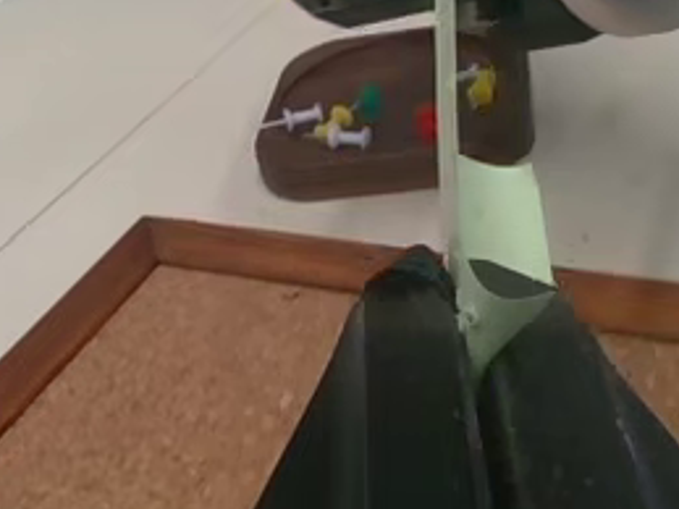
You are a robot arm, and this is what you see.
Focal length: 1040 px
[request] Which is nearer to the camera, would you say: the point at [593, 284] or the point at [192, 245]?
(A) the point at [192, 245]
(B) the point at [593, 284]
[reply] (B) the point at [593, 284]
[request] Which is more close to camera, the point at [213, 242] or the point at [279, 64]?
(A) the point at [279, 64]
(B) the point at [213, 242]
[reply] (B) the point at [213, 242]
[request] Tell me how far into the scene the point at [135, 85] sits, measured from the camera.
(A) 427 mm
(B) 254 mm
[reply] (A) 427 mm
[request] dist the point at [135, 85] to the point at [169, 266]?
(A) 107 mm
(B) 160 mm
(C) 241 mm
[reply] (B) 160 mm
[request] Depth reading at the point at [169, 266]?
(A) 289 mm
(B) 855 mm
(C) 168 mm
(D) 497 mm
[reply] (A) 289 mm
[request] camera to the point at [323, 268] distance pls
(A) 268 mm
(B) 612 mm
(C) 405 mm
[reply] (A) 268 mm
